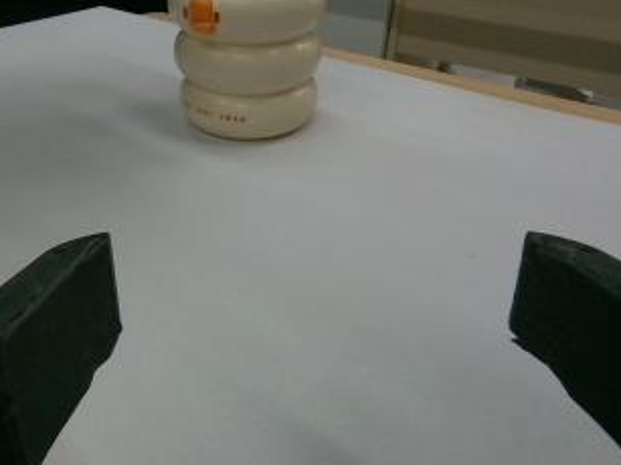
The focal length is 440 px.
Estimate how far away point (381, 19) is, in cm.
141.2
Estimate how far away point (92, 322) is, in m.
0.078
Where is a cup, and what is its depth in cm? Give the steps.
Location: (247, 57)
Edge pixels: (174, 59), (318, 59)
Size in the image = 318 - 174 = 144 px
True size ≈ 9.7 cm
Distance = focal length · true size / size in the image = 440 · 9.7 / 144 = 29.6 cm
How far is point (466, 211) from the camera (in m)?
0.248
